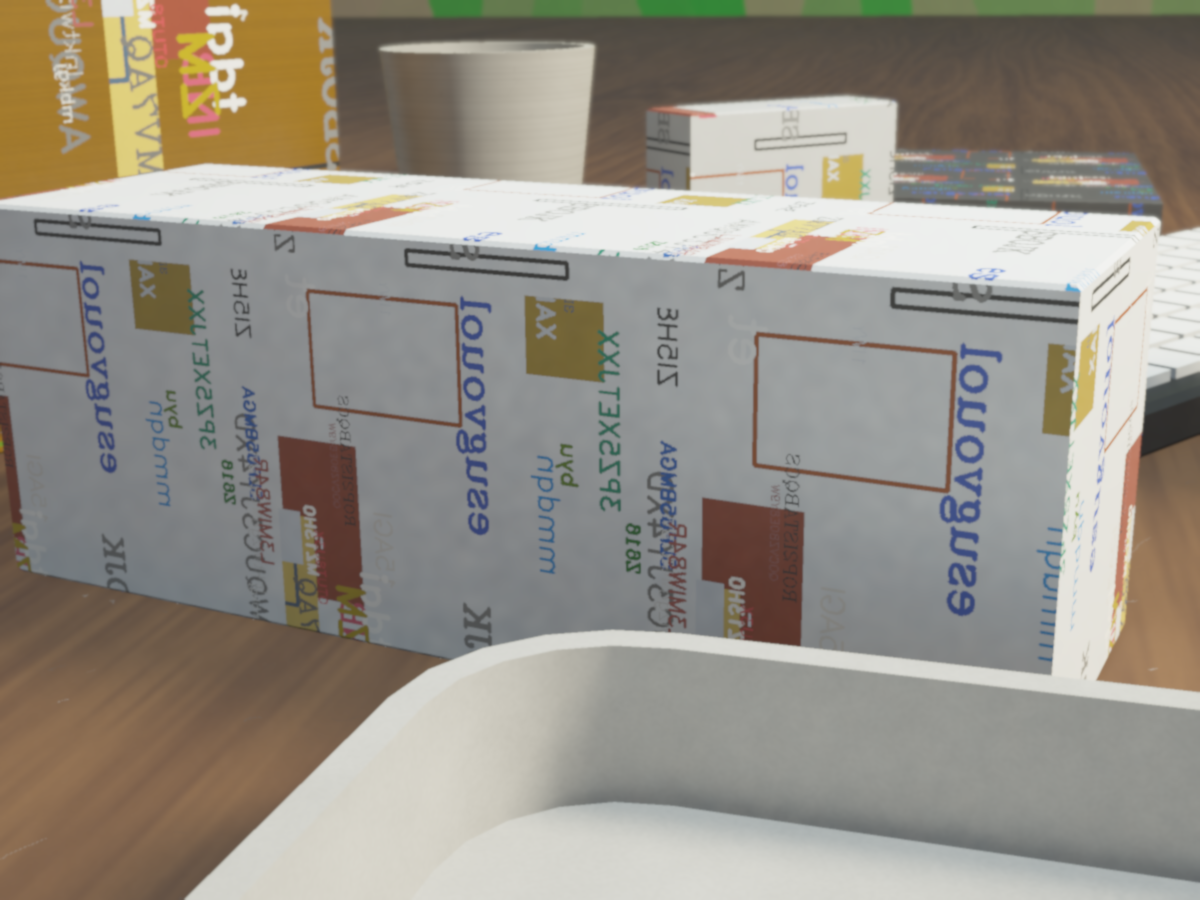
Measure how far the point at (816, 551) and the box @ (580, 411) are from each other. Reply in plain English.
Somewhere around 45 millimeters.
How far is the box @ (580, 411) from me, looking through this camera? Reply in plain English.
I'd say 263 millimeters.
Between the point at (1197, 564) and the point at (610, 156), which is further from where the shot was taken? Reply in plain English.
The point at (610, 156).
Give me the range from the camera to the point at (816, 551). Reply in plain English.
Approximately 251 millimeters.
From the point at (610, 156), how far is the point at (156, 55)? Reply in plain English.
Straight line: 631 millimeters.
